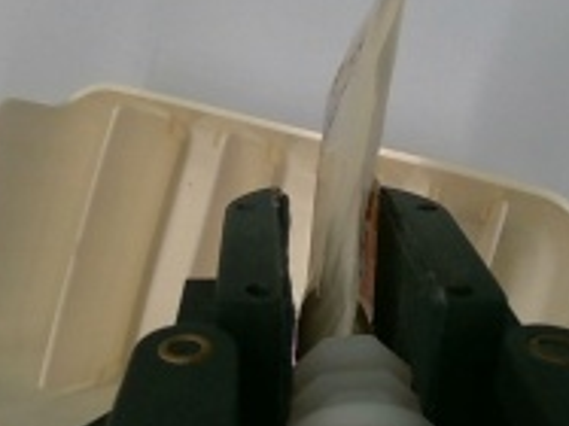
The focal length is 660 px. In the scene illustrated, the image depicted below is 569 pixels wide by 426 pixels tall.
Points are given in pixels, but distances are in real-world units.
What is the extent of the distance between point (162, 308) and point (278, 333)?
255 mm

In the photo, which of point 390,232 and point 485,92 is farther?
point 485,92

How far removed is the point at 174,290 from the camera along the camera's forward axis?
32.4 centimetres

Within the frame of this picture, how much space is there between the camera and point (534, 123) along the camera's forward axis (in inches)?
11.46

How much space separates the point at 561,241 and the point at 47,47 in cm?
27.3

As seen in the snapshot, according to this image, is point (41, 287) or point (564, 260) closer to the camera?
point (564, 260)

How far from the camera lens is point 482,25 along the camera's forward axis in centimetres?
29.8

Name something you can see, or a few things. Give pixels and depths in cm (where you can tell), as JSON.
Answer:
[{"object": "tray", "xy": [74, 254], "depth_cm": 27.0}, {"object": "pouch", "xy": [372, 83]}]

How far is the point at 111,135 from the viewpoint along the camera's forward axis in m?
0.27

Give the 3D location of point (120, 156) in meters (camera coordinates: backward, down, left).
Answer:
(-0.280, -0.024, 0.070)

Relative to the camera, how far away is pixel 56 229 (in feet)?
0.98

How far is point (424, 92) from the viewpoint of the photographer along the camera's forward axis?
0.30 metres

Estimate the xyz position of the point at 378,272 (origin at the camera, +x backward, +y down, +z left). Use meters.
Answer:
(-0.109, 0.010, -0.015)

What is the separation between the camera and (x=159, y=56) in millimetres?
336

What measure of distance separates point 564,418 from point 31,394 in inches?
10.20

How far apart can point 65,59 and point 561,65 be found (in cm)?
24.6

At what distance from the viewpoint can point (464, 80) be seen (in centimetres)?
29.9

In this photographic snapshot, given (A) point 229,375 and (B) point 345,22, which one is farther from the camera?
(B) point 345,22
